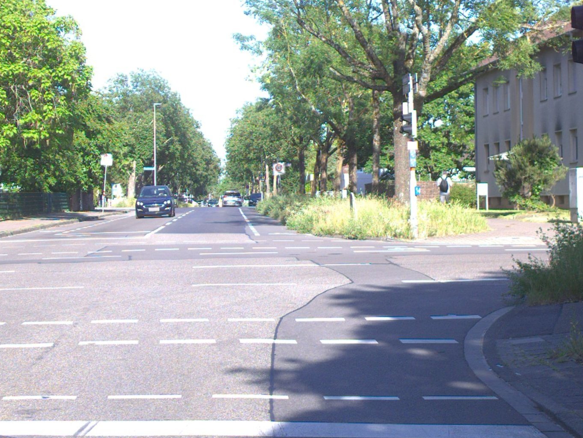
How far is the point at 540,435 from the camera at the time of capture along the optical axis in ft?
29.0

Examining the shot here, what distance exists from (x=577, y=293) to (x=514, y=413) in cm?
647

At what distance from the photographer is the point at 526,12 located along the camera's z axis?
1420 inches

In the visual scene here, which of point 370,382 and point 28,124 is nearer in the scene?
point 370,382

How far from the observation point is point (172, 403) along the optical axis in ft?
32.0

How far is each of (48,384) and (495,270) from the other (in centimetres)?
1290

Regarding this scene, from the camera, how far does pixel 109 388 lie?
34.3 ft

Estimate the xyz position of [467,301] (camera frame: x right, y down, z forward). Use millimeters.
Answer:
(2052, 957, 17121)

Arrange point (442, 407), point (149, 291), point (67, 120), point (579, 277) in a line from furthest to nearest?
point (67, 120) → point (149, 291) → point (579, 277) → point (442, 407)

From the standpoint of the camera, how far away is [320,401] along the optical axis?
9941 millimetres

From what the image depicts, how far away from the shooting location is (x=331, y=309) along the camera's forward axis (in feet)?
54.2

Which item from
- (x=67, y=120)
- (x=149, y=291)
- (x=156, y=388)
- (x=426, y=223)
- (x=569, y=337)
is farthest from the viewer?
(x=67, y=120)

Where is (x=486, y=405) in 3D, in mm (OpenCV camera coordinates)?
(1312, 1240, 9891)

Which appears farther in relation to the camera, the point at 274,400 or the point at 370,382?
the point at 370,382

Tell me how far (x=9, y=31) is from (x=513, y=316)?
41.0 meters

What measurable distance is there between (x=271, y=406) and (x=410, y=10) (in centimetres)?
3185

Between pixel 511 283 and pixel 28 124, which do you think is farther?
pixel 28 124

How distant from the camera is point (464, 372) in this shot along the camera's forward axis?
450 inches

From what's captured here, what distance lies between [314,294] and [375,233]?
55.4 feet

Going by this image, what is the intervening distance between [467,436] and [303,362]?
3.38 m

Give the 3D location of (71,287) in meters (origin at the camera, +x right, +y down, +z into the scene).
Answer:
(-3.04, 0.94, 20.18)

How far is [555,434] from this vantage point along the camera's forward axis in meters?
8.81

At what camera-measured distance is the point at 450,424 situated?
907cm
